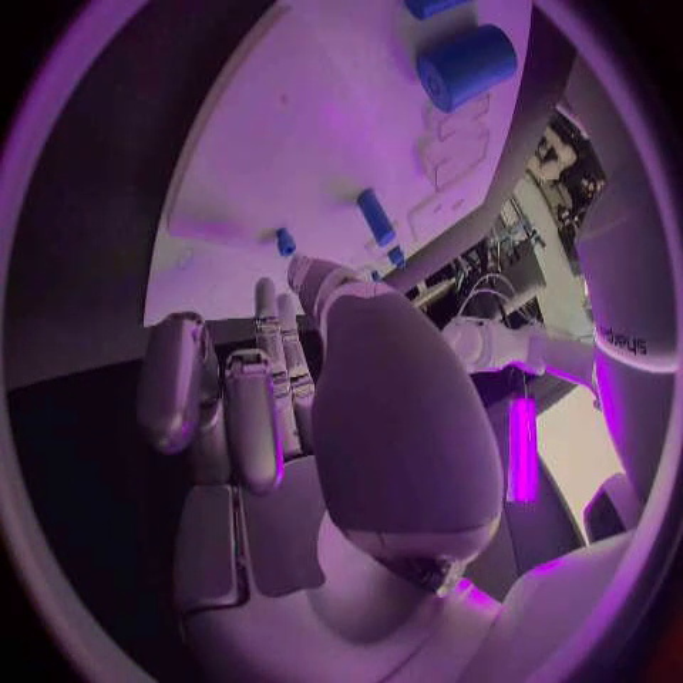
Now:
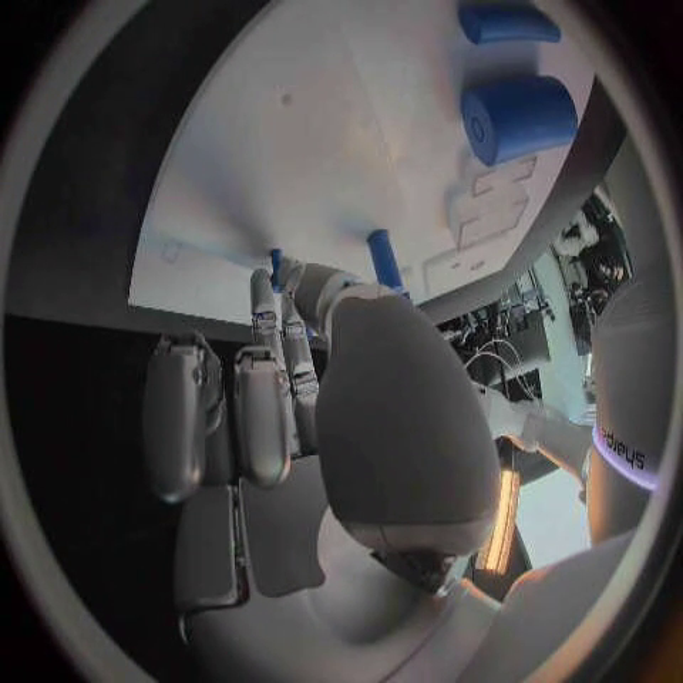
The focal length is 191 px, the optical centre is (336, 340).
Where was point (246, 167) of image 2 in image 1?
[251, 161]
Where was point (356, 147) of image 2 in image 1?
[339, 125]
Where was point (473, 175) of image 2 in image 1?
[437, 123]
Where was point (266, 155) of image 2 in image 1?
[267, 148]
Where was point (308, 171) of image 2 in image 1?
[302, 154]
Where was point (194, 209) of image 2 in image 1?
[205, 211]
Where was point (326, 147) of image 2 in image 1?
[315, 130]
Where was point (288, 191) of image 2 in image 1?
[286, 175]
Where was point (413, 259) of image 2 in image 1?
[399, 210]
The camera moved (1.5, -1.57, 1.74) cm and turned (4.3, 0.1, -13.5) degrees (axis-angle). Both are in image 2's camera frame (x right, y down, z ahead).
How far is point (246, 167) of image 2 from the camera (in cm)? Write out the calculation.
Match in image 1: (251, 161)
Lens distortion: too large to triangulate
Depth by eye ≈ 7.4 cm
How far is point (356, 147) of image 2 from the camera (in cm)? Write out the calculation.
Match in image 1: (339, 125)
Lens distortion: too large to triangulate
Depth by eye ≈ 7.9 cm
